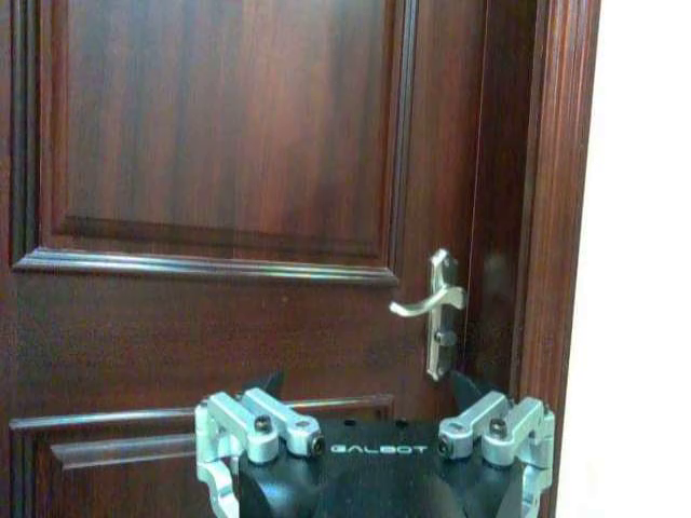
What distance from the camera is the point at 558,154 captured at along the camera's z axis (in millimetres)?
446

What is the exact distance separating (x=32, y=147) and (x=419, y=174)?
1.522ft

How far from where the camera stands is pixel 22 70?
1.198ft

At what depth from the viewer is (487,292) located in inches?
20.08

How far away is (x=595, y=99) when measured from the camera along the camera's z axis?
1.586 feet

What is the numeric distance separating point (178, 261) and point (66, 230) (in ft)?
0.383

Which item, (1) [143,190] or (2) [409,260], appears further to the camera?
(2) [409,260]

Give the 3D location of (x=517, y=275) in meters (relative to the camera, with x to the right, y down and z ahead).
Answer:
(0.220, 0.014, 0.466)

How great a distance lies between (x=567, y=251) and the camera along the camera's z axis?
0.451 metres

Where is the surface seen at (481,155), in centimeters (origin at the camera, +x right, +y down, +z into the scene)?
(19.5, -12.0, 53.2)

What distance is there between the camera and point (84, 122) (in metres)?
0.385

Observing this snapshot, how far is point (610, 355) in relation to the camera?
52.7 cm

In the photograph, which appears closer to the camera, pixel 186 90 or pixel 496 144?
pixel 186 90

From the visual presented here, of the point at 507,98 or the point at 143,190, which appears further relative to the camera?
the point at 507,98

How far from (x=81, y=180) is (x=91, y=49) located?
0.109 m

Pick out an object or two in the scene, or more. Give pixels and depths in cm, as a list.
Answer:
- silver lever handle (431, 307): 48.1 cm

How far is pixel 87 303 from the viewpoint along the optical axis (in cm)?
39.7

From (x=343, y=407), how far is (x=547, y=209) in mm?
338
